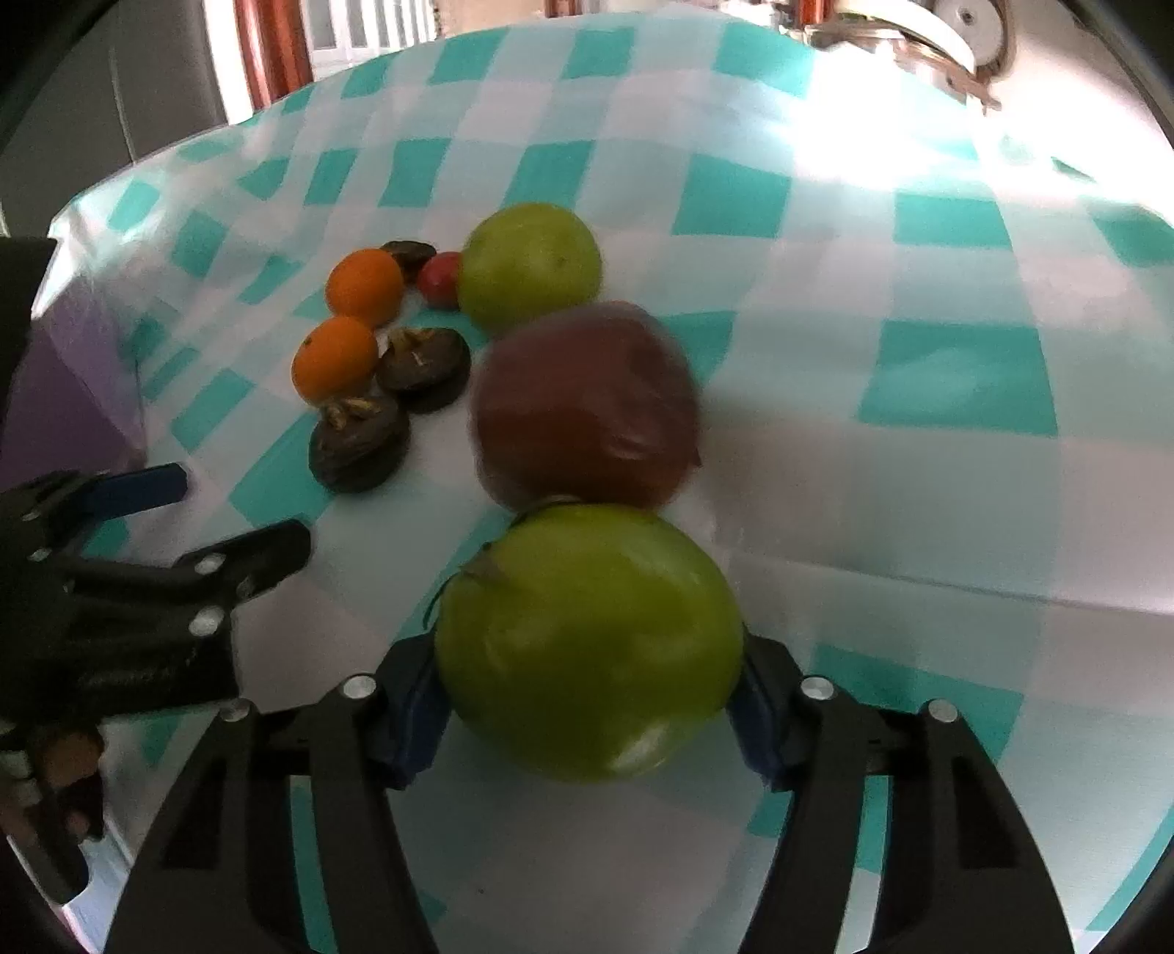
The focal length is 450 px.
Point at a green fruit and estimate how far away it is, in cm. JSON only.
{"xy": [588, 641], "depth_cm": 7.0}
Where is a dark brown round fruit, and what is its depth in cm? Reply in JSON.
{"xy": [585, 398], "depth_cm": 9.3}
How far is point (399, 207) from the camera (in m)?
0.247
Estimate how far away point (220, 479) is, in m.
0.153
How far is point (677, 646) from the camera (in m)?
0.073
